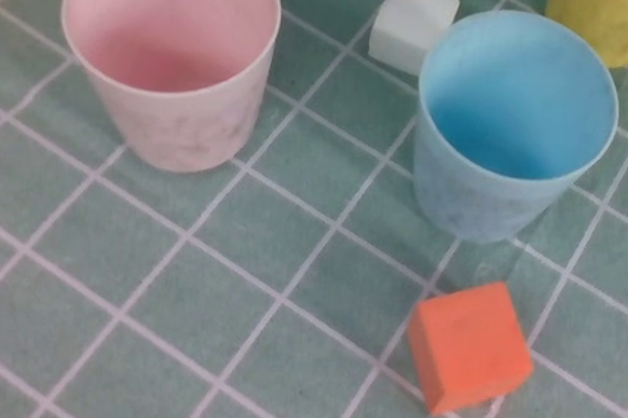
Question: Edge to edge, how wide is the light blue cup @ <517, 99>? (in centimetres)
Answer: 10.4

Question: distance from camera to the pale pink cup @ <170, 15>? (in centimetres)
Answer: 38.7

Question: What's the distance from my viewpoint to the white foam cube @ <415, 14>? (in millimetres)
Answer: 440

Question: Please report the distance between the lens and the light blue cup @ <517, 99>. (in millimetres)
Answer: 411

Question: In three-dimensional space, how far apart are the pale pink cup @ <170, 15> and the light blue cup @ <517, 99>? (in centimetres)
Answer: 15.9

